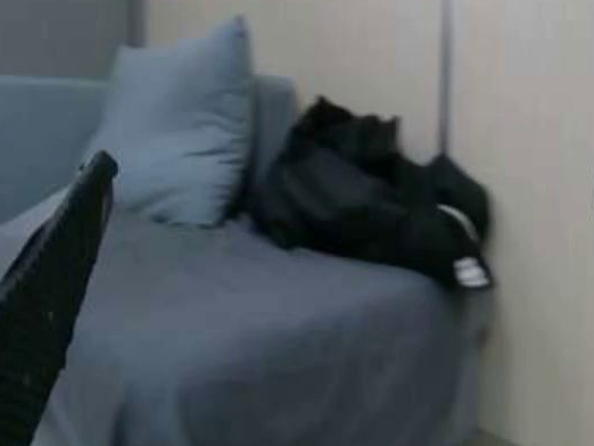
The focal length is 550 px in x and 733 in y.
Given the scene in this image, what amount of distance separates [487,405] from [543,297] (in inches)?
8.22

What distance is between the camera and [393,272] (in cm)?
90.7

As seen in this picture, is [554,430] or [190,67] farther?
[190,67]

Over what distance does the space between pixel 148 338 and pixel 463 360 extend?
0.640m

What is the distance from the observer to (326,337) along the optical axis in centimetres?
72.4

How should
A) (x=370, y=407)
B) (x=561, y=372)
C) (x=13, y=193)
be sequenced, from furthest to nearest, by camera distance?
(x=13, y=193) > (x=561, y=372) > (x=370, y=407)

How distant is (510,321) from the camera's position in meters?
1.064

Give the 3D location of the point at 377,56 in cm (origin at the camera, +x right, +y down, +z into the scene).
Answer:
(18.2, -27.9, 124.2)

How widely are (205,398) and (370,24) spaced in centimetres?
84.7

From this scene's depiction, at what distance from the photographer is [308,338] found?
0.705 metres

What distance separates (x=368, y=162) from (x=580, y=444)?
0.538 meters

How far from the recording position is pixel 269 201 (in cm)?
111.0

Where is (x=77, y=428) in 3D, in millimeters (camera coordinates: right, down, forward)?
(-240, 170, 629)

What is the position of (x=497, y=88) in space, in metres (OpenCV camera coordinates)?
(0.385, -0.192, 1.047)

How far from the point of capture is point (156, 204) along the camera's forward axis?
4.208 ft

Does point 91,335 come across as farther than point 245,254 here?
No

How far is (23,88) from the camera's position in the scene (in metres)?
1.637

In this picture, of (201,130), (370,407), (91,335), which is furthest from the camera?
(201,130)

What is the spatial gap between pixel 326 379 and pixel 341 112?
57.4cm

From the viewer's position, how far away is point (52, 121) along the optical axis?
5.496ft

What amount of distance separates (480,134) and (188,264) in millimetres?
585

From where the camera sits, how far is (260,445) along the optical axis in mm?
651

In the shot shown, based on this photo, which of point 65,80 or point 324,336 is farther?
point 65,80
